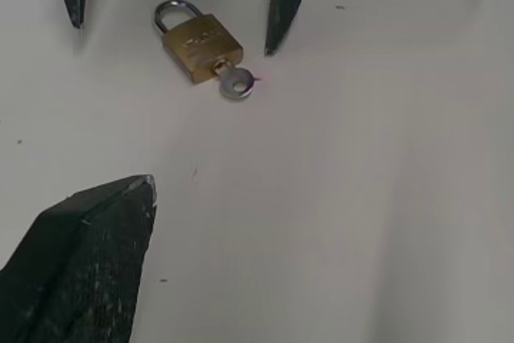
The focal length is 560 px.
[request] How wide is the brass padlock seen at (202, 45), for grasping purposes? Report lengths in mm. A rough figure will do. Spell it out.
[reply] Twenty-two millimetres.
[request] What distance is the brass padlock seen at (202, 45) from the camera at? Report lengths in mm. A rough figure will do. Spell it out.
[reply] Two hundred five millimetres.
